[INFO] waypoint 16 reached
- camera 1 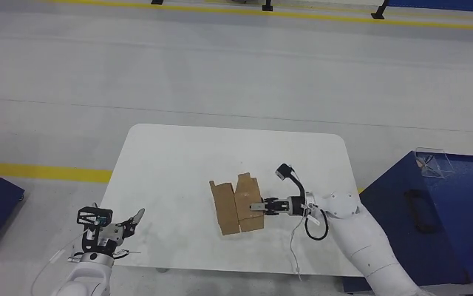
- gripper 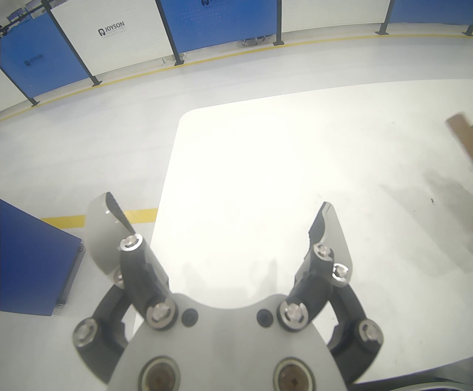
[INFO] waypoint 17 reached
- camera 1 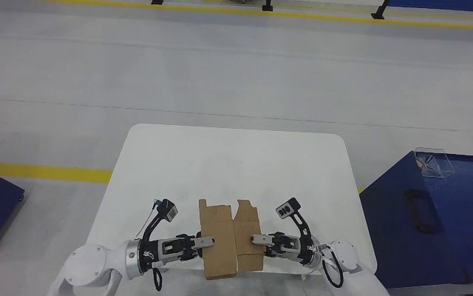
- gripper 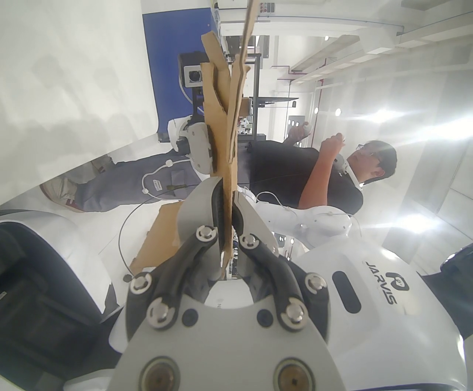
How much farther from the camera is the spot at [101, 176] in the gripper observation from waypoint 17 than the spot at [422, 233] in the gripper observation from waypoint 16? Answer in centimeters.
64.2 centimeters
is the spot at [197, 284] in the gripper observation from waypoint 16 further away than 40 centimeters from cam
nope
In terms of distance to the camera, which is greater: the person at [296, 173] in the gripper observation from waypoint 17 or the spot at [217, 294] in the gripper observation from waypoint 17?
the person at [296, 173] in the gripper observation from waypoint 17
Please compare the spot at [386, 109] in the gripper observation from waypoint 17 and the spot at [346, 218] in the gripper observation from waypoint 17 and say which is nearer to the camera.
the spot at [346, 218] in the gripper observation from waypoint 17
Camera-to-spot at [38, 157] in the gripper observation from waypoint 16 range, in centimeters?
around 191.1 centimeters
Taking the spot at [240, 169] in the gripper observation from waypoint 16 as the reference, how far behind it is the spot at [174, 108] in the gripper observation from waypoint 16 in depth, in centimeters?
around 156.5 centimeters
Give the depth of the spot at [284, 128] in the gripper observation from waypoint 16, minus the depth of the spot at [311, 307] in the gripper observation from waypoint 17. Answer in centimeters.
36.1 centimeters
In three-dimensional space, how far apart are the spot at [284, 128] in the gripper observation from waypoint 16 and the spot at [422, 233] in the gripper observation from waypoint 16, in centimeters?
around 32.4 centimeters
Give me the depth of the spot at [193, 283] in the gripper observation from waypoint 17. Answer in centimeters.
around 7.7 centimeters
